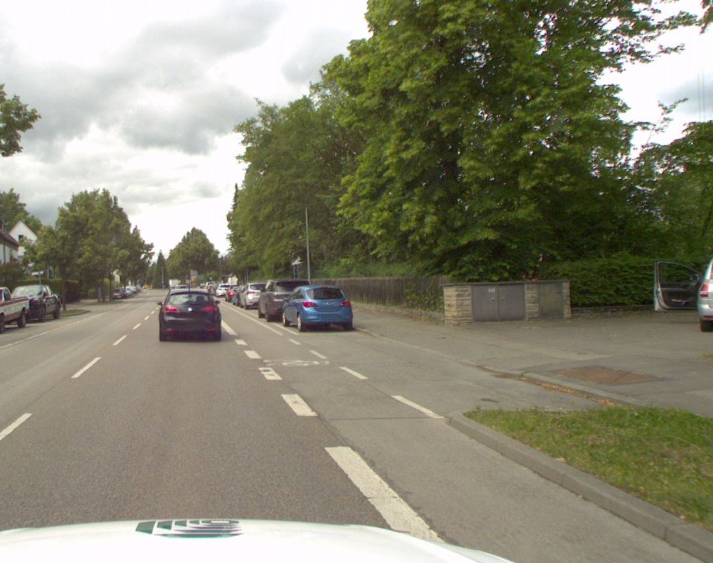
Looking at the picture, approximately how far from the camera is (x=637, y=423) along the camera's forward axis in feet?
23.2

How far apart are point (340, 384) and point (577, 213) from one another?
48.9 ft

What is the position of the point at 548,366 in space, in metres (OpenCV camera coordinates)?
(2.93, 1.38, 11.67)

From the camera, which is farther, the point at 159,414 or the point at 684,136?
the point at 684,136

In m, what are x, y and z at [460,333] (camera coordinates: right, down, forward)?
(2.39, 1.32, 17.57)

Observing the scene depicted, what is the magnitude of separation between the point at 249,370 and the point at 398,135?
11502mm

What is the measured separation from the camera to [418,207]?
20.3 m

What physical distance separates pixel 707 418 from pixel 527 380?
3.33m

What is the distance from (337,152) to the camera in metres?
40.4

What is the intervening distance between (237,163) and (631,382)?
39.7 metres

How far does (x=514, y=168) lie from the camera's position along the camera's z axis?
69.4 ft

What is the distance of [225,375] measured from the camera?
34.2 ft

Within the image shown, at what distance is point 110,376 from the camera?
9.90 meters

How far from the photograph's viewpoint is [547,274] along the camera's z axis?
70.7 feet

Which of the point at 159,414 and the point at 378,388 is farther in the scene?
the point at 378,388

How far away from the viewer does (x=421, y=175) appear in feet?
70.1

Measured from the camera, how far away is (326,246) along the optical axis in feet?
135

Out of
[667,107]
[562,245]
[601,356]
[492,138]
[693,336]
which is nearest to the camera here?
[601,356]

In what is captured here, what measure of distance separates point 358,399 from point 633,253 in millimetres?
17813

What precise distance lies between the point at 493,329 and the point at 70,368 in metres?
11.1

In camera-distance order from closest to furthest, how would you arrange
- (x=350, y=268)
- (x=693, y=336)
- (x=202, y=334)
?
(x=693, y=336), (x=202, y=334), (x=350, y=268)

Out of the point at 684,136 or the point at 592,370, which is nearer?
the point at 592,370

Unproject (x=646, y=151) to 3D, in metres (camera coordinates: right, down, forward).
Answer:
(8.14, -3.84, 21.98)
